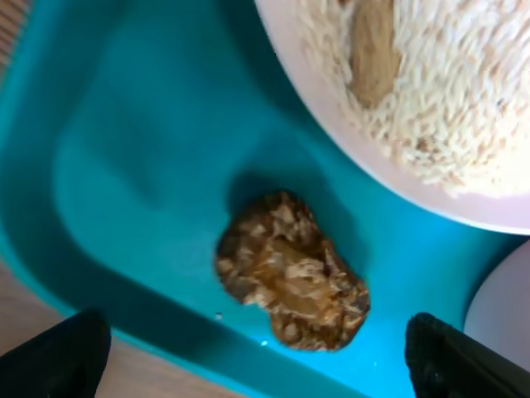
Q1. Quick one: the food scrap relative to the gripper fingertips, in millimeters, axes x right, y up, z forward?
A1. [11, 11, 18]

